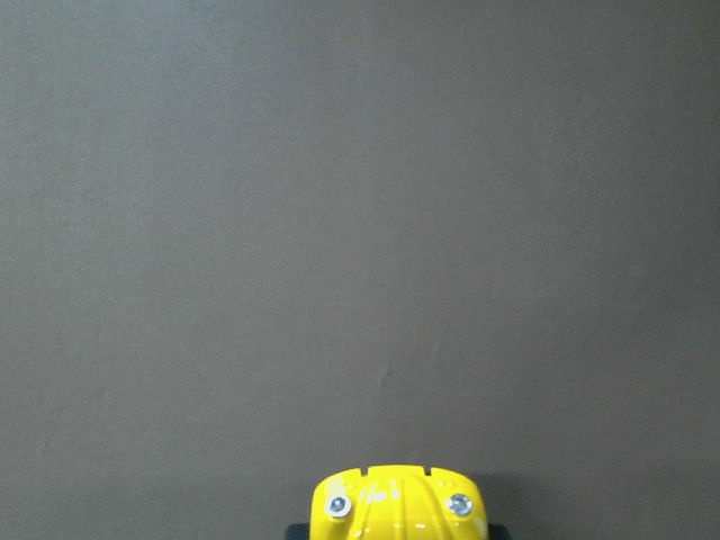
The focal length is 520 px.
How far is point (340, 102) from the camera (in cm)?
19.7
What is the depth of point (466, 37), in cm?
19.7
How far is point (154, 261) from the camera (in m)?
0.19
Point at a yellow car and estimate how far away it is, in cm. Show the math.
Position in the image: (384, 501)
Opposite edges: (313, 502), (482, 502)
Apparent size = 482 - 313 = 169 px
Physical size ~ 4.4 cm
Distance = focal length * physical size / apparent size = 520 * 4.4 / 169 = 13.5 cm
